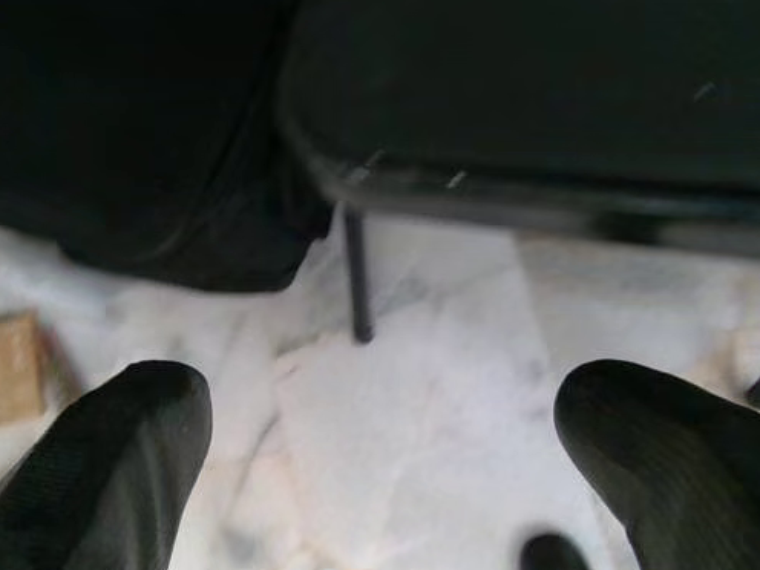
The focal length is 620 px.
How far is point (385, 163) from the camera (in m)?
0.304
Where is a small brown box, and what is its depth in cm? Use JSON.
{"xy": [8, 379], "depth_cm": 80.4}
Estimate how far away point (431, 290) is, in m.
0.712
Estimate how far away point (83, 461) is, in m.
0.066
